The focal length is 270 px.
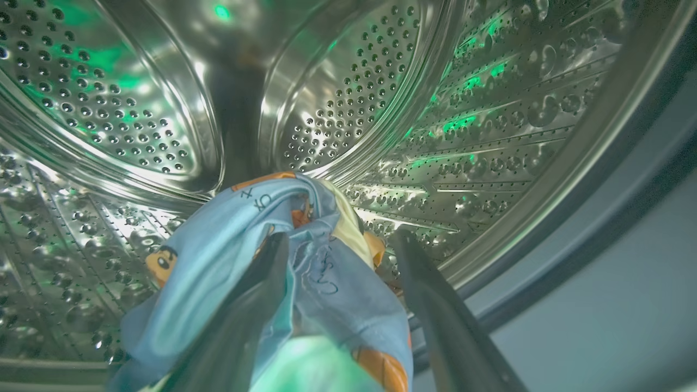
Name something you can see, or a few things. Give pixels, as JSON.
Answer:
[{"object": "clothes", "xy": [229, 245]}, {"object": "drum", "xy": [354, 109]}]

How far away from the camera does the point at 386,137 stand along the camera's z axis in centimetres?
33.2
